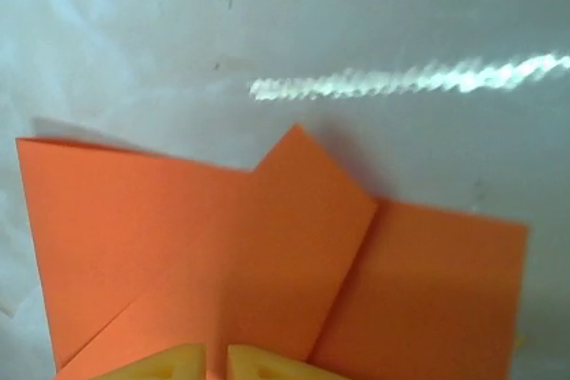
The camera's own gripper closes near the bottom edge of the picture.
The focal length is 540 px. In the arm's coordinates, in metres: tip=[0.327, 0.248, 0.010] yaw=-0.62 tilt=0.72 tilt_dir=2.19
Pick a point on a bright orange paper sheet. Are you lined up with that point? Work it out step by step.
Bright orange paper sheet: at (189, 242)
Where the gripper would land, going straight down: (231, 360)
Error right in the image ≈ -0.007 m
Error up in the image ≈ 0.022 m
Image right, in the arm's axes = (cos(yaw), sin(yaw)) = (cos(-0.62), sin(-0.62)) = (0.814, -0.581)
Image up, in the arm's axes = (-sin(yaw), cos(yaw)) = (0.581, 0.814)
Move = error right · image right + error up · image up = -0.007 · (0.814, -0.581) + 0.022 · (0.581, 0.814) = (0.007, 0.022) m
Target = tip + move = (0.327, 0.248) + (0.007, 0.022) = (0.334, 0.270) m
Length of the move = √(0.007² + 0.022²) = 0.023 m
Lined up (within 0.02 m)? 0.023 ≥ 0.02, so no
